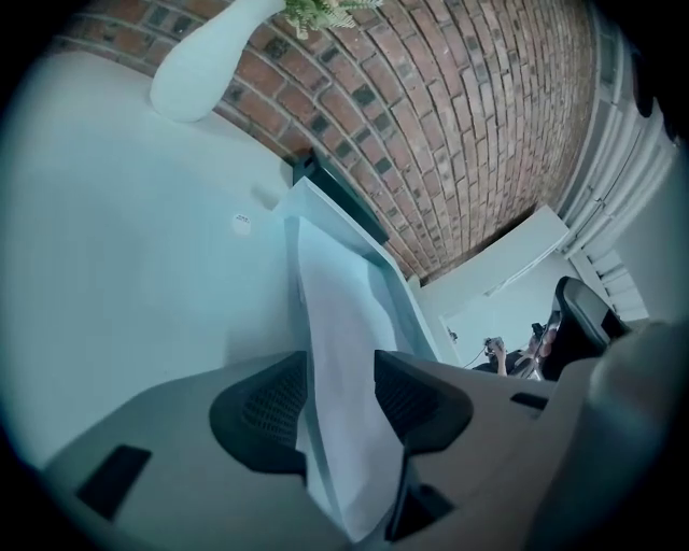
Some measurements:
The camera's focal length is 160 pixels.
1. Give the depth of the surface at (223, 182) relative to the camera.
14.0 centimetres
2. Give the depth of the surface at (263, 152) relative to the camera.
26.3 centimetres
3. Give the depth of the surface at (455, 169) relative to the camera.
45.9 centimetres
4. Give the depth of the surface at (251, 133) relative to the camera.
25.8 centimetres
5. Give the depth of the surface at (461, 175) relative to the camera.
48.6 centimetres
6. Give the depth of the surface at (219, 201) relative to the camera.
12.5 centimetres
7. Quick one: depth of the surface at (427, 264)?
103.1 centimetres
